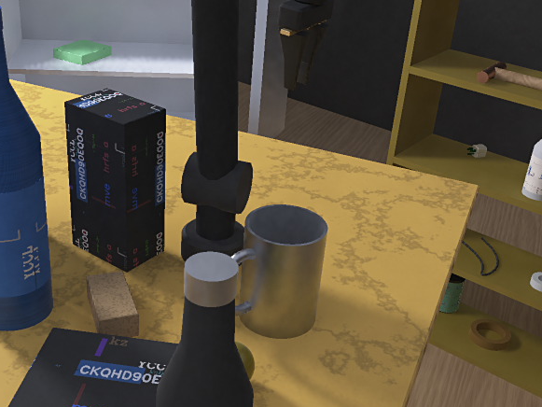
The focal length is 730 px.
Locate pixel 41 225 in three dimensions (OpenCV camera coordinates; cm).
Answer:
(-21.4, 2.0, 66.7)

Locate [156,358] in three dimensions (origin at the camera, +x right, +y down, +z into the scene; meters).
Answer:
(-0.103, 0.140, 0.650)

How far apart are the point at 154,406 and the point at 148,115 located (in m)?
0.295

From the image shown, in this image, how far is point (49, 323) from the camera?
70.5 cm

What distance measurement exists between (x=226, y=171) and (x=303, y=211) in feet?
0.310

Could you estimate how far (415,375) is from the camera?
69.8 cm

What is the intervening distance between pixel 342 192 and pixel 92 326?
0.429m

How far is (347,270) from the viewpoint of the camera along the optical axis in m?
0.836

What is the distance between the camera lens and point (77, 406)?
1.935ft

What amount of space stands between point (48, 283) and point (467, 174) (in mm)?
1292

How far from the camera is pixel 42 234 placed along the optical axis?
2.205 ft

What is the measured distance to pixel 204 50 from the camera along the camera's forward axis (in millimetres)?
677

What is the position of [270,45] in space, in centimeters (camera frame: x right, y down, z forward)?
(-0.4, -60.5, 278.6)

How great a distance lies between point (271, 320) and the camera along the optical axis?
70.6 cm

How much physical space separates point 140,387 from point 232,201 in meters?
0.230

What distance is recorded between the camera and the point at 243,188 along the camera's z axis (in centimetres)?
77.9

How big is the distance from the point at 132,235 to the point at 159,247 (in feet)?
0.179

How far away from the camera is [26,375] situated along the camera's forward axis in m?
0.616
